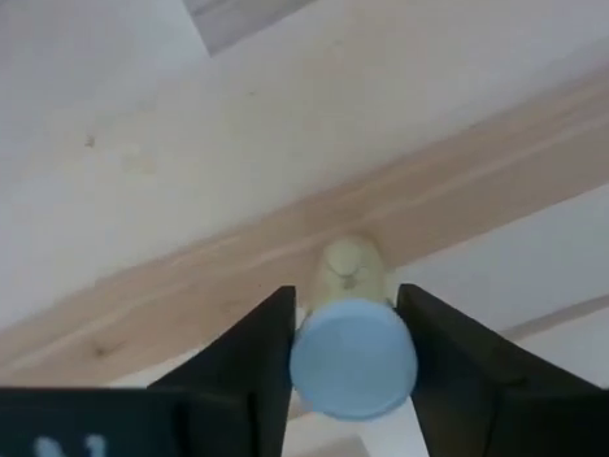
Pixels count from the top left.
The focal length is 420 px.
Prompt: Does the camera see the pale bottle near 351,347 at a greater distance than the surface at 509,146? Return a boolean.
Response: False

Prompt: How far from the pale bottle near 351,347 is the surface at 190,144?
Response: 9.0 centimetres

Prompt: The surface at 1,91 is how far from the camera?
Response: 13.8 centimetres

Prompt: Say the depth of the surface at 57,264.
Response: 15.5 centimetres

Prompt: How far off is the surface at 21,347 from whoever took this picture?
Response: 16.7 centimetres

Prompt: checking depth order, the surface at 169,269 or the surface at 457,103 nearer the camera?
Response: The surface at 457,103

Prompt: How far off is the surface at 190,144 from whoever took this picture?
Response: 13.9 centimetres

